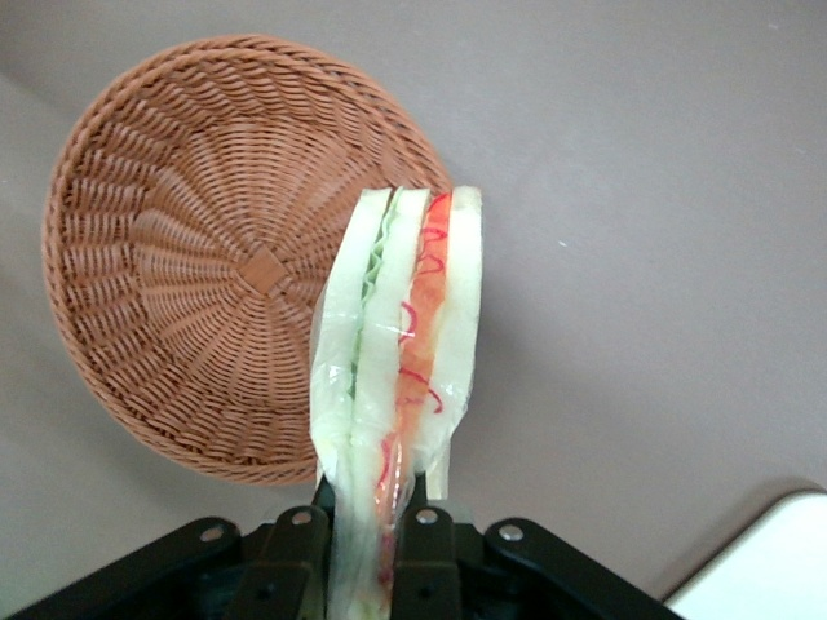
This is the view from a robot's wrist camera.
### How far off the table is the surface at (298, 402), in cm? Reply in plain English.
Measured up from the table, the surface at (298, 402) is at 1.5 centimeters.

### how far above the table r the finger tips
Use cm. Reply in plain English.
The tool tip's height over the table is 21.4 centimeters.

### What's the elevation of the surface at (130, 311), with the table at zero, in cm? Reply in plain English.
Measured up from the table, the surface at (130, 311) is at 1.9 centimeters.

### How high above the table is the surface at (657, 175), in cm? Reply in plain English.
Measured up from the table, the surface at (657, 175) is at 0.0 centimeters.

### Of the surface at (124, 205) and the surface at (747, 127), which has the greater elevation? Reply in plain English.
The one that's higher is the surface at (124, 205).

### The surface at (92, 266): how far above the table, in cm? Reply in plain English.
The surface at (92, 266) is 3.5 centimeters above the table.

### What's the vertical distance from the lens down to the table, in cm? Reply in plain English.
The camera is 36.3 centimeters above the table.

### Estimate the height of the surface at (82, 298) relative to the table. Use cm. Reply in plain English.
Relative to the table, the height of the surface at (82, 298) is 4.4 centimeters.

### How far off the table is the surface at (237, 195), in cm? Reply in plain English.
Relative to the table, the height of the surface at (237, 195) is 1.8 centimeters.

